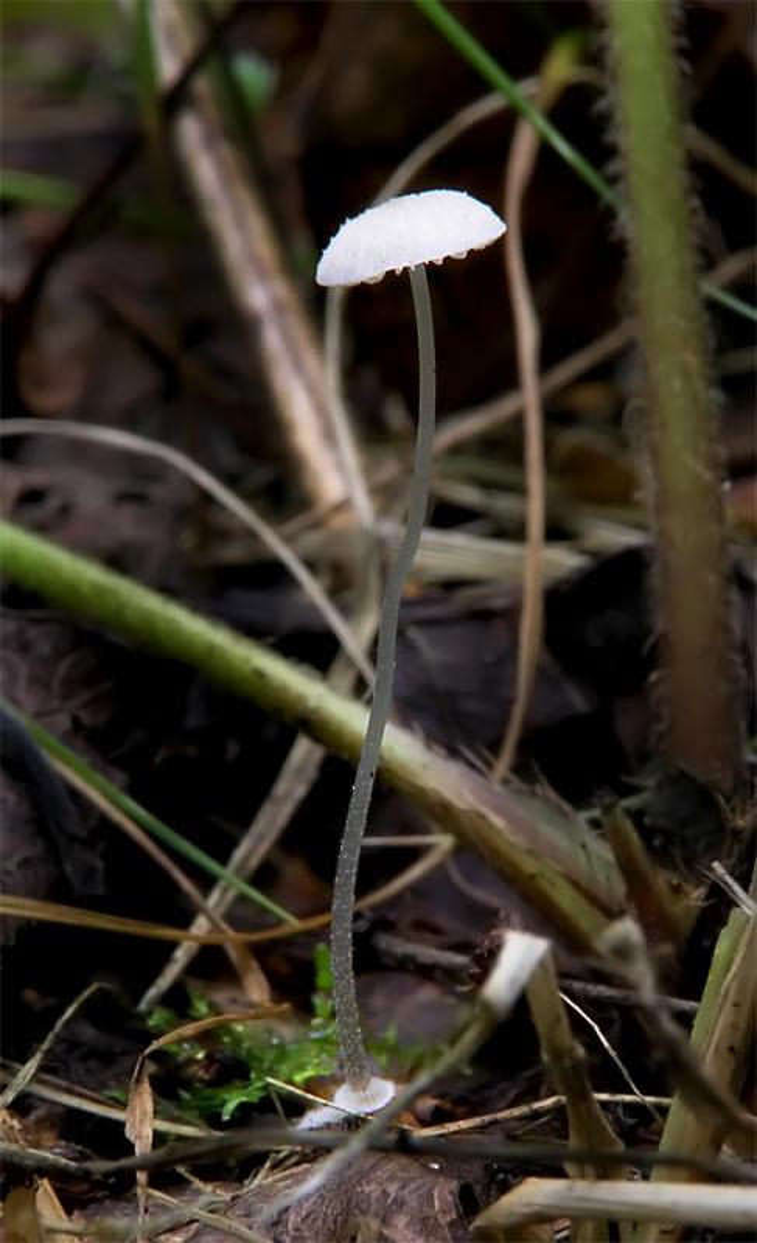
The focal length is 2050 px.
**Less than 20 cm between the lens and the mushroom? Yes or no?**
yes

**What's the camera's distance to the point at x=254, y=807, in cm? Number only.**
14.1

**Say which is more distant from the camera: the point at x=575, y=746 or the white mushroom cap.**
point at x=575, y=746

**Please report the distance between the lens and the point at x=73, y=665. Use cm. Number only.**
13.7

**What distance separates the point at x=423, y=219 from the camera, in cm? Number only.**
9.4

